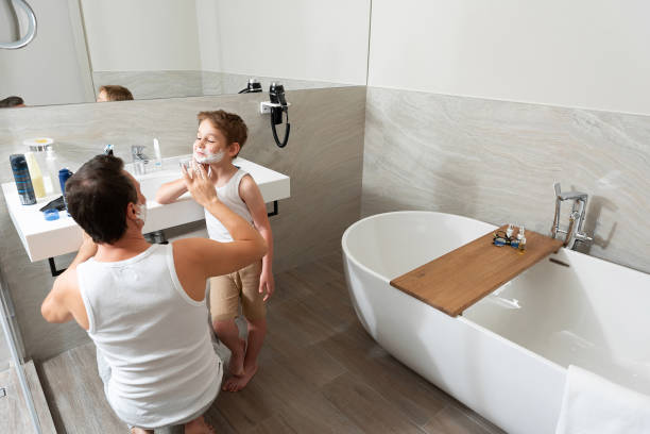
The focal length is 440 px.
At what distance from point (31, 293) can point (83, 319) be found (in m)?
1.20

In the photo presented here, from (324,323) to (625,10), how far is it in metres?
1.97

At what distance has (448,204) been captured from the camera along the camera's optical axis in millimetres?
2656

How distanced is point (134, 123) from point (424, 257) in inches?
66.5

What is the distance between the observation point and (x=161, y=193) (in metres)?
1.63

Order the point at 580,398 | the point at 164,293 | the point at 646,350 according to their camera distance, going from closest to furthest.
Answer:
the point at 164,293 → the point at 580,398 → the point at 646,350

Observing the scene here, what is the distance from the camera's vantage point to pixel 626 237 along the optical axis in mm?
1991

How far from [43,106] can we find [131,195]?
3.57 ft

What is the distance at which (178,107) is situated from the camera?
2135mm

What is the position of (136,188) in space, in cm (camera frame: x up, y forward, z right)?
(7, 108, -46)

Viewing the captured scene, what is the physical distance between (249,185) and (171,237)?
2.65 feet

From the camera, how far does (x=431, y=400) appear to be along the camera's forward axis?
6.27ft

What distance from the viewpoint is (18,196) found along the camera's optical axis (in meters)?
1.68

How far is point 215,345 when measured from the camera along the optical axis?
167 cm

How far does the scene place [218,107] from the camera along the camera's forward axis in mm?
2262

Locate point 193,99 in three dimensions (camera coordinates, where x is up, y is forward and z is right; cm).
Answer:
(58, 217, -64)

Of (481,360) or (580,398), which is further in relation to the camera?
(481,360)

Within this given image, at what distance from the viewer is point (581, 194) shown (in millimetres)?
2004

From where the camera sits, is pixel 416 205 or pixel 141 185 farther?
pixel 416 205

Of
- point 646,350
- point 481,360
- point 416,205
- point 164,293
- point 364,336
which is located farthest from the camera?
point 416,205

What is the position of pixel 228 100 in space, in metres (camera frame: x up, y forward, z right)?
(0.60, 2.30, -0.50)

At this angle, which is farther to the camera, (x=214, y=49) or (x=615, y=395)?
(x=214, y=49)

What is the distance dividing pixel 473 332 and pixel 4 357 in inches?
66.6
